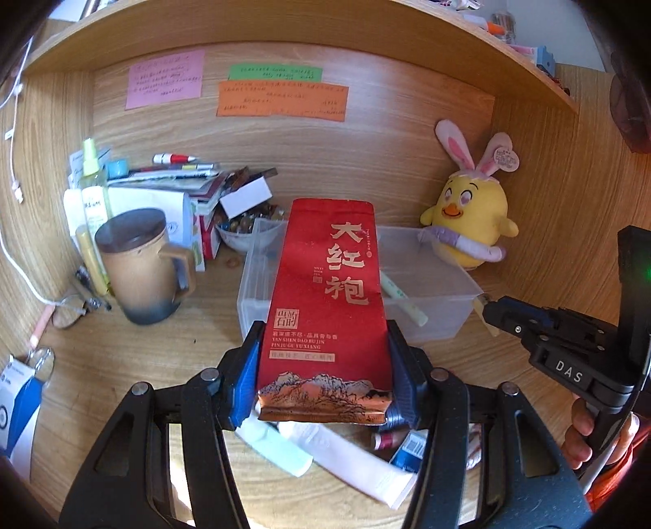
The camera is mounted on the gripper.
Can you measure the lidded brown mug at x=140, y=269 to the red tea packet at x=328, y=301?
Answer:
20 cm
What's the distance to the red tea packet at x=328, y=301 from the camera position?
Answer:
12 cm
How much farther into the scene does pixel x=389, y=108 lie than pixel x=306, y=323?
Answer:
26 cm
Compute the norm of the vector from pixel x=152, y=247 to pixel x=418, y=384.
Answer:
24 cm
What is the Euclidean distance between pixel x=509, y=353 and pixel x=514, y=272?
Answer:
19 cm
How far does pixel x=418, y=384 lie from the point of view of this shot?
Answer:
7 cm
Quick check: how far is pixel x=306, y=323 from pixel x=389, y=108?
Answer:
41 cm
